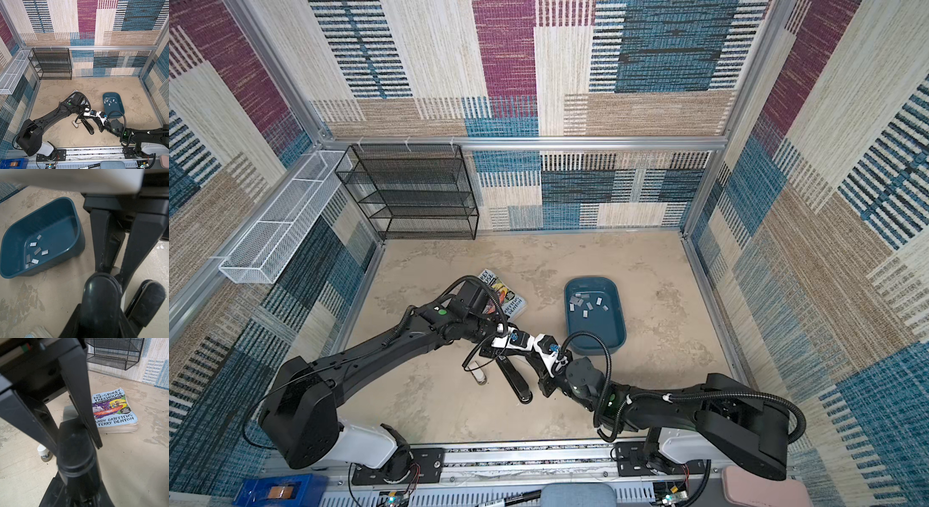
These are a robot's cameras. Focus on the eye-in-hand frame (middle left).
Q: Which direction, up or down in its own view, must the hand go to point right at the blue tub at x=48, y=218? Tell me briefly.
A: That's a move up.
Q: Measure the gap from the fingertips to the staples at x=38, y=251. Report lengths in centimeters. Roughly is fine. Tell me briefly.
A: 29 cm.
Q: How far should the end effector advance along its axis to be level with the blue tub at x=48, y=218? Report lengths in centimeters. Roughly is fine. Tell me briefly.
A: 26 cm.
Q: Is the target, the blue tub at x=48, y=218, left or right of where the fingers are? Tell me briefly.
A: It's left for the blue tub at x=48, y=218.
